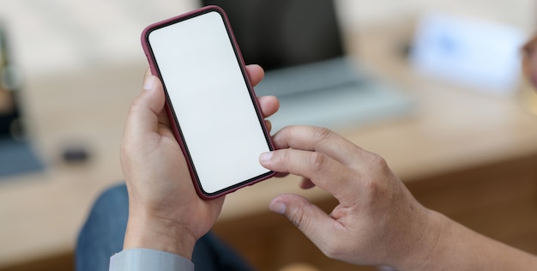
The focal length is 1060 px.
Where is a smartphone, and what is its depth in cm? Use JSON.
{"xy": [208, 100], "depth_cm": 84.6}
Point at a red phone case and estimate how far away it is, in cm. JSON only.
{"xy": [171, 113], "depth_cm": 82.8}
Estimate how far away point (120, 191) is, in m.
0.96
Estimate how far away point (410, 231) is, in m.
0.81
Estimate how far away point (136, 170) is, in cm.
78.1
